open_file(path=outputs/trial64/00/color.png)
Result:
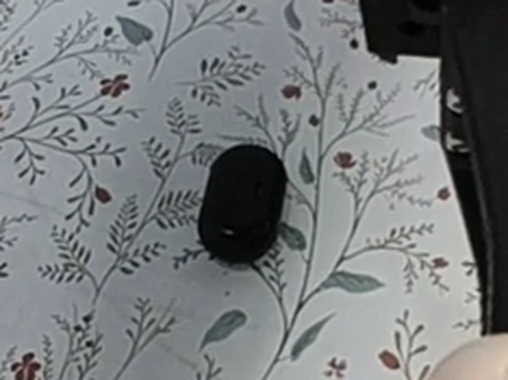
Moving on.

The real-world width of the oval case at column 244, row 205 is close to 3.8 centimeters.
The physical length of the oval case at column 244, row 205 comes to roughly 6.3 centimeters.
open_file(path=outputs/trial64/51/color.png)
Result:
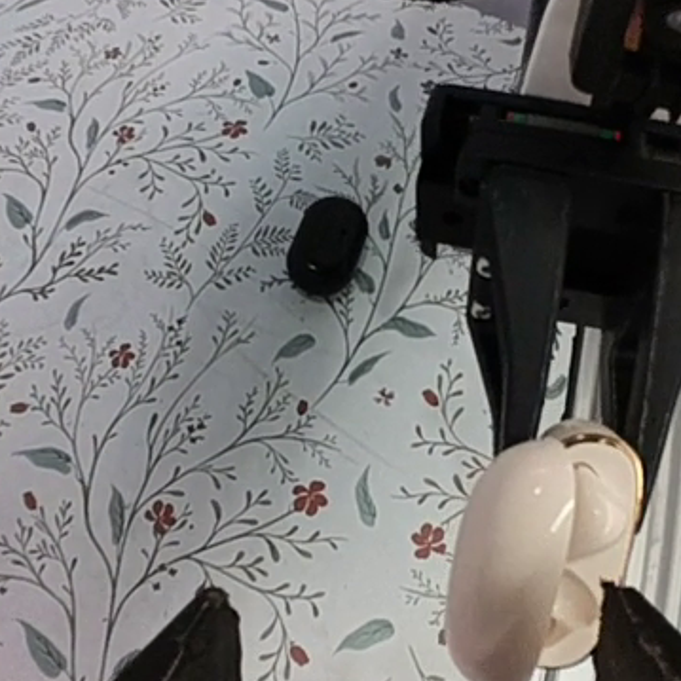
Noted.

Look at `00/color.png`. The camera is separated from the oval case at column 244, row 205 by 35.7 centimeters.
